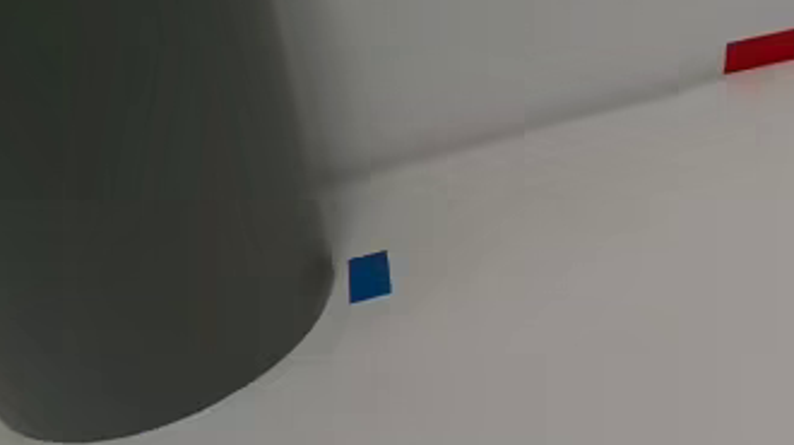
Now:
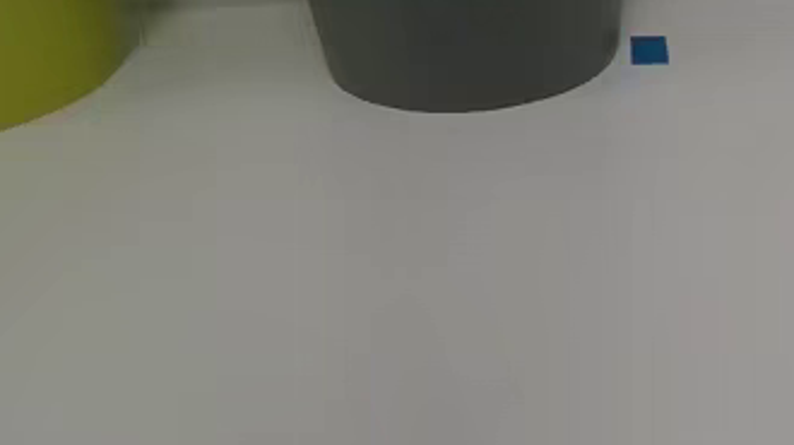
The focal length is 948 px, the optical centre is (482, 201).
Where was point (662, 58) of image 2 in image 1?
[384, 287]
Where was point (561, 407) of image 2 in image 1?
out of view
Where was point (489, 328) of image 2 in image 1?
out of view
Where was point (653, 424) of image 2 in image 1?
out of view
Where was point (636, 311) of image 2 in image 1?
out of view
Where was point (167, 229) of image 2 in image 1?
out of view
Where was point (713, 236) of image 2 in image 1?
out of view
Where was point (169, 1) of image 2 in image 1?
out of view
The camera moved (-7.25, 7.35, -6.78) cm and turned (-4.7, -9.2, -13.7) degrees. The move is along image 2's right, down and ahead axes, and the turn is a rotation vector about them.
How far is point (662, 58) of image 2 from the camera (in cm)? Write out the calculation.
In image 1: (384, 287)
Lens distortion: small
Without the rotation = (384, 287) rotated by (4.7, 9.2, 13.7) degrees = (527, 202)
Disparity in y = 202 - 58 = 144 px
Pixels from centre = 202 - 201 = 1 px
Depth = (focal length * move down - pixels from centre * move ahead) / disparity = (948 * 7.35 - 1 * (-6.78)) / 144 = (6967.8 - (-6.78)) / 144 = 6974.58 / 144 = 48.4 cm
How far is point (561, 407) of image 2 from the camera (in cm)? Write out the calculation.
In image 1: out of view, so can't triangulate
Estimated depth ~ 27.7 cm
